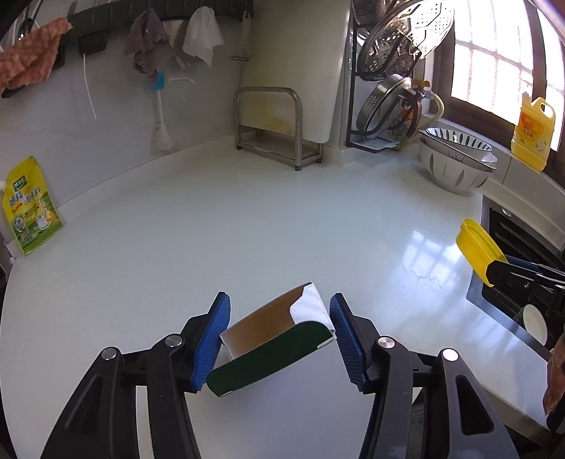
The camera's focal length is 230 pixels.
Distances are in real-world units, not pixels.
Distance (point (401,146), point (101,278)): 78.6 cm.
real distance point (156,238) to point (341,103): 42.5 cm.
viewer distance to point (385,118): 38.2 cm.
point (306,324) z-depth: 8.8 cm.
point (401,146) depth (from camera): 60.9 cm.
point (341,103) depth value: 41.2 cm.
